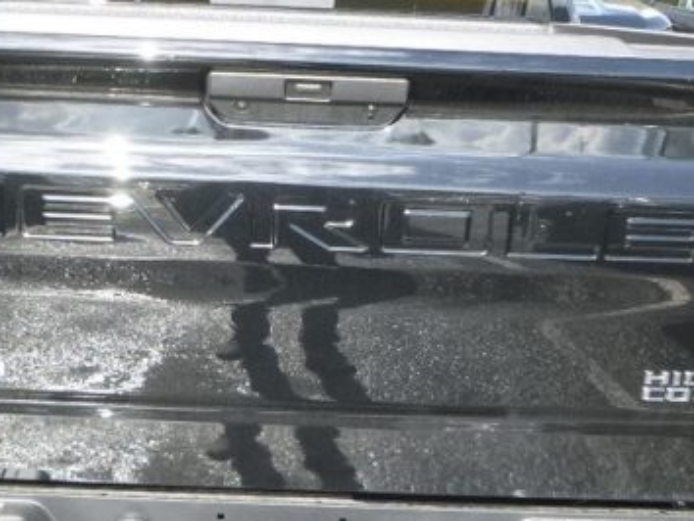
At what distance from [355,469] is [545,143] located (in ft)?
2.23

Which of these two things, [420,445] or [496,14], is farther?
[496,14]

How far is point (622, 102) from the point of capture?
223cm

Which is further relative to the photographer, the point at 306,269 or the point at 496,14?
the point at 496,14

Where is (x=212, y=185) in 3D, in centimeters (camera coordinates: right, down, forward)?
(-23, -13, 214)

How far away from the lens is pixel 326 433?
7.52ft

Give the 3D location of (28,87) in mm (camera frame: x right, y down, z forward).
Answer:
(-548, -298, 2128)

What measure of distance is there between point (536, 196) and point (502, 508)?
23.1 inches

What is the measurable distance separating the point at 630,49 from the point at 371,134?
21.5 inches

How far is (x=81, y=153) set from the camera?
83.5 inches

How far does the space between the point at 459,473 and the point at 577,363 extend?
30 centimetres

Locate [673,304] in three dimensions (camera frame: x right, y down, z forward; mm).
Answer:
(576, 79, 2270)

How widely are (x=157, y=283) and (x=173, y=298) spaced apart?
1.6 inches

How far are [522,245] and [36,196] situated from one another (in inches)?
33.3

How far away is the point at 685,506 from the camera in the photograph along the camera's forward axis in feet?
7.88

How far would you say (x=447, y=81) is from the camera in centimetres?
220

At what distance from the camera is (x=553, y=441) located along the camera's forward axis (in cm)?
233

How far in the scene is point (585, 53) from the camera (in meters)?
2.27

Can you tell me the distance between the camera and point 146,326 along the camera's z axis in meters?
2.19

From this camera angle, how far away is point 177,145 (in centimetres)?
215

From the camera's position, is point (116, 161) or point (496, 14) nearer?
point (116, 161)
